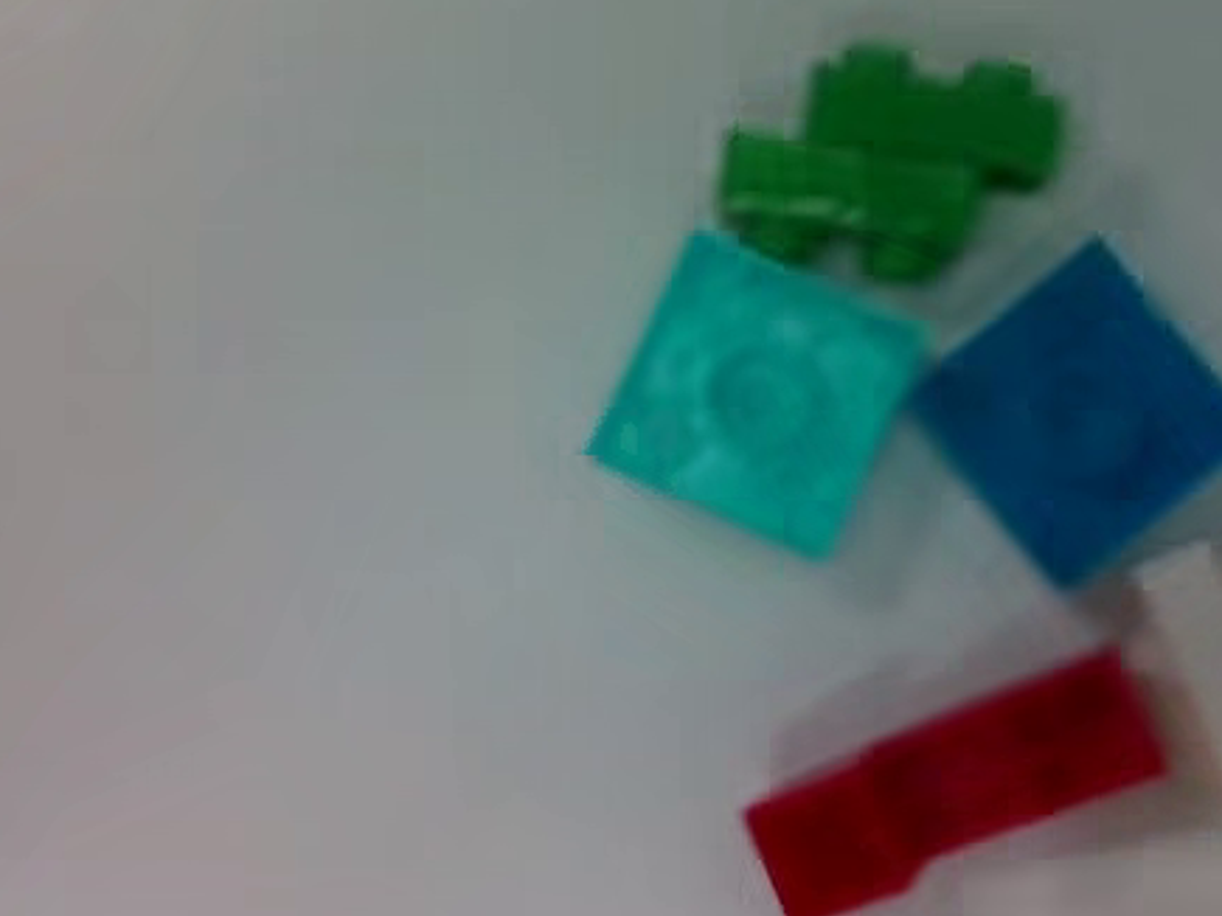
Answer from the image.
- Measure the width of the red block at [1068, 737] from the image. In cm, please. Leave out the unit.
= 1.4
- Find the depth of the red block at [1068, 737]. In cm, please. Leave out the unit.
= 19.9
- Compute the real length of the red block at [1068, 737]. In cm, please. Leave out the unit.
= 4.7
